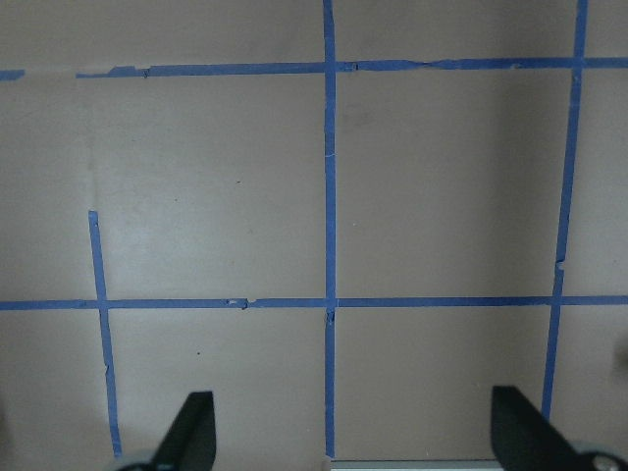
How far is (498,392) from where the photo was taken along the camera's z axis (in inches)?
5.50

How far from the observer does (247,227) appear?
0.47 m

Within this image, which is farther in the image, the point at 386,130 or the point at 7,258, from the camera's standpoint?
the point at 7,258

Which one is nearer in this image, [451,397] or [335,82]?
[335,82]

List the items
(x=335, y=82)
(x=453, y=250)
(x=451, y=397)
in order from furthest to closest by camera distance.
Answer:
(x=451, y=397) → (x=453, y=250) → (x=335, y=82)

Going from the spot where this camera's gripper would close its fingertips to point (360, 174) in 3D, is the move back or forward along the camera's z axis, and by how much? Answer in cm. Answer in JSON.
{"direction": "forward", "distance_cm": 30.1}

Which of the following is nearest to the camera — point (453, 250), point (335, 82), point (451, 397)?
point (335, 82)

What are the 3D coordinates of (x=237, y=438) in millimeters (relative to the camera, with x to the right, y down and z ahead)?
(-89, 232, 521)

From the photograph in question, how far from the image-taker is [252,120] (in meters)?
0.45

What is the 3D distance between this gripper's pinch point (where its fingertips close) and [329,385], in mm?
363

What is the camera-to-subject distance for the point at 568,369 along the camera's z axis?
497 millimetres

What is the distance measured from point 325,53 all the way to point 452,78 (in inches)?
4.95

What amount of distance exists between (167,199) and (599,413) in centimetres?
52.6

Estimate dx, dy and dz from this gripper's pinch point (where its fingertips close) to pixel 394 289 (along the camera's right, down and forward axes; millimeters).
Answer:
(72, 0, 324)

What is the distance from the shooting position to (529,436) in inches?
4.67

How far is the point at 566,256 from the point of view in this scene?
473 millimetres

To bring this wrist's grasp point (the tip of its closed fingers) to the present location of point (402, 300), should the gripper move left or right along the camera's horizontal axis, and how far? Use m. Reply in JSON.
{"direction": "right", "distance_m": 0.081}

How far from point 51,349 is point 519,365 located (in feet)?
1.69

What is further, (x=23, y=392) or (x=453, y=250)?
(x=23, y=392)

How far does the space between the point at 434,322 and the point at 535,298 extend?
0.11 metres

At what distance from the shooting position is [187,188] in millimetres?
468

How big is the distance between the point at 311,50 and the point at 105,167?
0.782 feet

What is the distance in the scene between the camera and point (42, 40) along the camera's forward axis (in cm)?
44.3

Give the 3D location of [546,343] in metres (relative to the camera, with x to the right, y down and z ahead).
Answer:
(0.248, 0.117, 0.492)

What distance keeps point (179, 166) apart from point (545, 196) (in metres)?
0.37

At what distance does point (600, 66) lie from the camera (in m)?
0.44

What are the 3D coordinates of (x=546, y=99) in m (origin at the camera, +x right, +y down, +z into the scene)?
(0.224, -0.132, 0.444)
